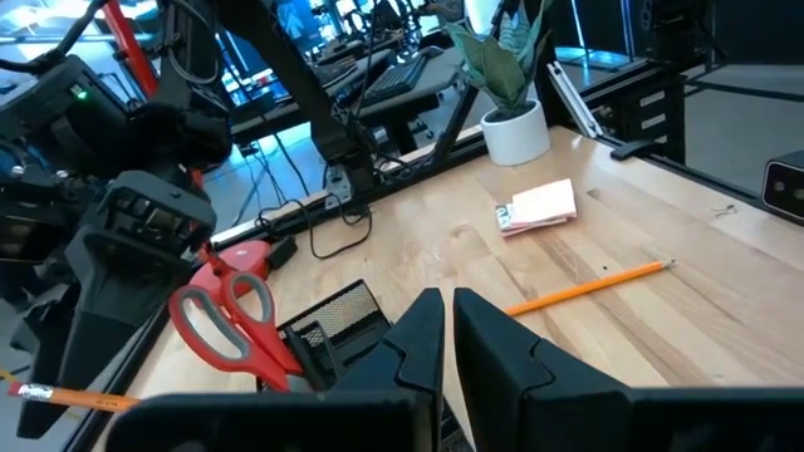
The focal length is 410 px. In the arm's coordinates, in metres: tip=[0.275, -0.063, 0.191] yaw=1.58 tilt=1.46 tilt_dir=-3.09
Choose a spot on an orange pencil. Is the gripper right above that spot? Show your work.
Orange pencil: pixel (40, 393)
Going straight down, the gripper lands: below the image
Error right in the image ~ -0.219 m
Error up in the image ~ 0.058 m
Image right, in the arm's axes = (cos(yaw), sin(yaw)) = (cos(1.58), sin(1.58)) = (-0.009, 1.000)
Image up, in the arm's axes = (-sin(yaw), cos(yaw)) = (-1.000, -0.009)
Move = error right * image right + error up * image up = -0.219 * (-0.009, 1.000) + 0.058 * (-1.000, -0.009) = (-0.056, -0.220) m
Goal = tip + move = (0.275, -0.063) + (-0.056, -0.220) = (0.219, -0.283) m
Length of the move = sqrt((-0.056)**2 + (-0.220)**2) = 0.227 m
Lined up (within 0.02 m)? 0.227 >= 0.02, so no
